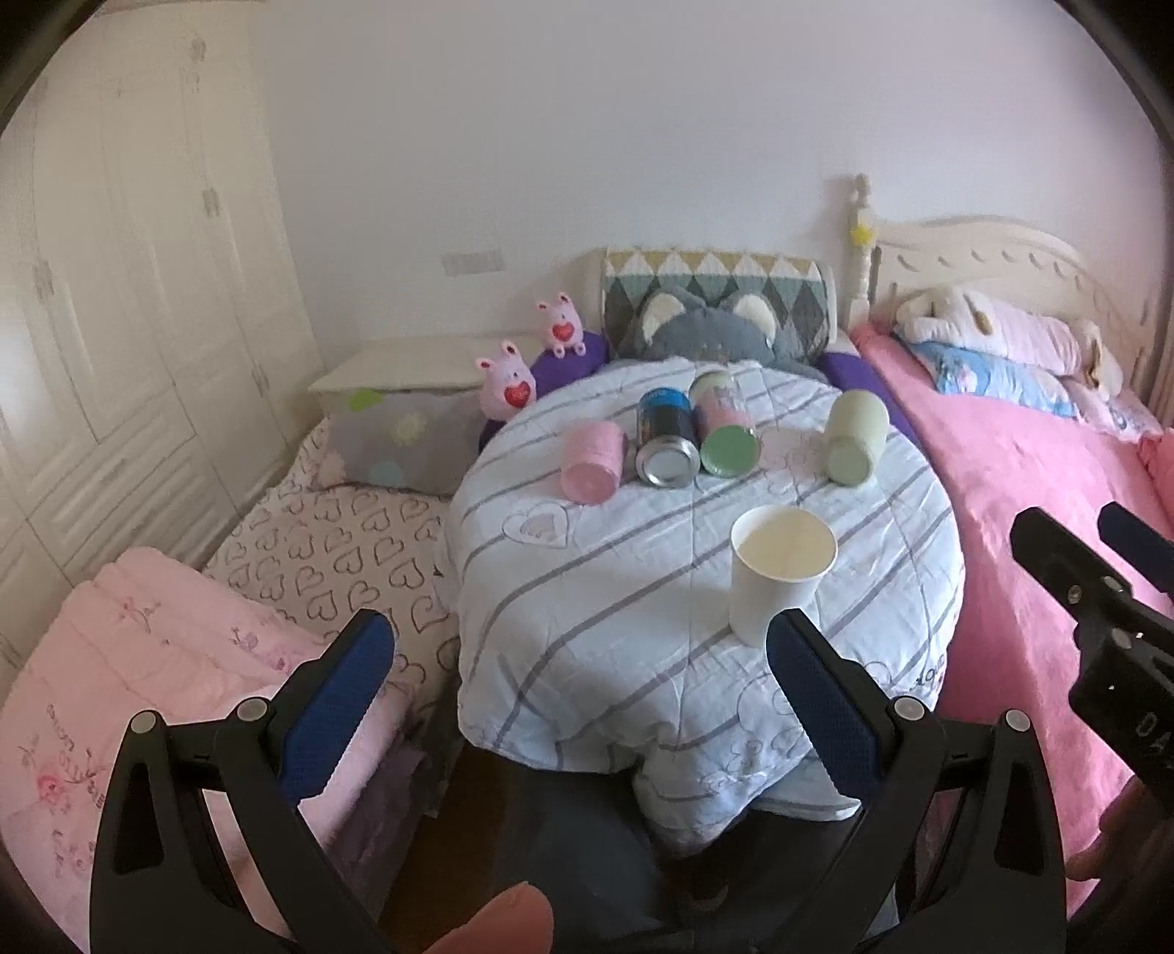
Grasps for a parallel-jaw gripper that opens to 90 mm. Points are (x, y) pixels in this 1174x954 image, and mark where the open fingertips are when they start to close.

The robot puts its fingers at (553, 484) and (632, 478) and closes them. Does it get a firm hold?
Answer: Yes

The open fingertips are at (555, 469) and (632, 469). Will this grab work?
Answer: Yes

